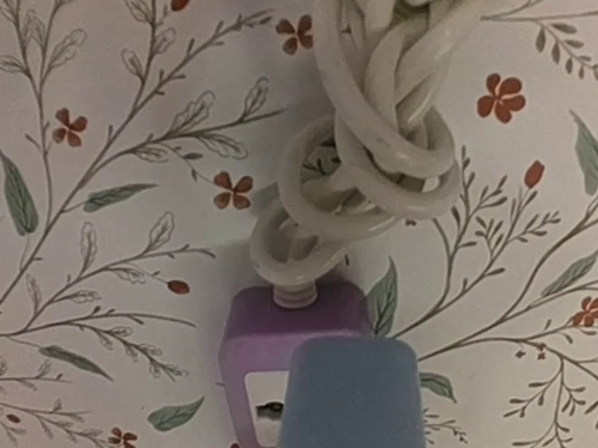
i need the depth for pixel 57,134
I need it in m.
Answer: Maybe 0.154 m.
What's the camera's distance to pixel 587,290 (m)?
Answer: About 0.165 m.
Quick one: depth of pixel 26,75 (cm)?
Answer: 14.7 cm from the camera.
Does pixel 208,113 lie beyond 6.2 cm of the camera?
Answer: yes
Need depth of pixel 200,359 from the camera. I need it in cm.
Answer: The depth is 18.1 cm.
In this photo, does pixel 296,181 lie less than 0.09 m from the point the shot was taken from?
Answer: no
